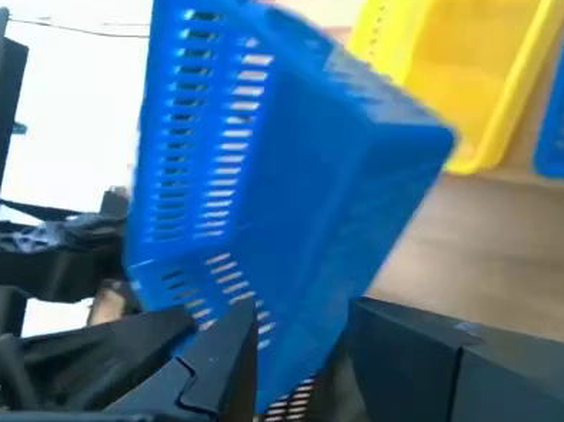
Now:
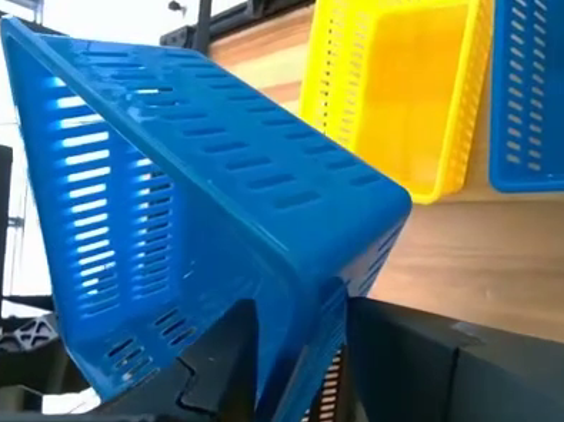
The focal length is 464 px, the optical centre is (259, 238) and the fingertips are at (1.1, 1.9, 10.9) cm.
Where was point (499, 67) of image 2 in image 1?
out of view
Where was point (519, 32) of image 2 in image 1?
out of view
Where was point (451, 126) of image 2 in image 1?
[505, 97]
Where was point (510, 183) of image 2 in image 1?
[553, 166]
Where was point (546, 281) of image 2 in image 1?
[553, 272]
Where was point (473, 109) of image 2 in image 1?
[528, 86]
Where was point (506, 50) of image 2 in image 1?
out of view
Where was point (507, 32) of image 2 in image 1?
out of view
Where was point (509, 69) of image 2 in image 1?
out of view
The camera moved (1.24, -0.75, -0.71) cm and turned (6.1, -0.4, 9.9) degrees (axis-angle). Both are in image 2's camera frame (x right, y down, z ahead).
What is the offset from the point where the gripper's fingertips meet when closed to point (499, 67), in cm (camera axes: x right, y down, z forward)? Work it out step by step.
Same point in image 1: out of view, so can't triangulate
Estimated depth: about 25.1 cm
Right of the camera: about 13.1 cm
Down from the camera: about -9.4 cm
Offset = (right, down, depth) - fingertips = (13.1, -9.4, 25.1) - (1.1, 1.9, 10.9) = (12.0, -11.3, 14.2) cm
Would the fingertips close on that exact spot? no
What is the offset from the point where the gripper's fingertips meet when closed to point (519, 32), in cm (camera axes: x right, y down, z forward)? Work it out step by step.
Same point in image 1: out of view, so can't triangulate
Estimated depth: about 27.0 cm
Right of the camera: about 15.3 cm
Down from the camera: about -12.2 cm
Offset = (right, down, depth) - fingertips = (15.3, -12.2, 27.0) - (1.1, 1.9, 10.9) = (14.2, -14.1, 16.1) cm
Would the fingertips close on that exact spot? no
